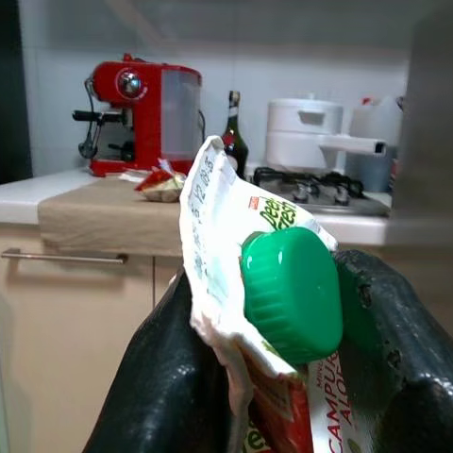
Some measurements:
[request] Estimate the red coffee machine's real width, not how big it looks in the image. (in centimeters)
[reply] 33.0
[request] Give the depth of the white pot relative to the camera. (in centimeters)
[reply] 88.2
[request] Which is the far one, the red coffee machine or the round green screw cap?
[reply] red coffee machine
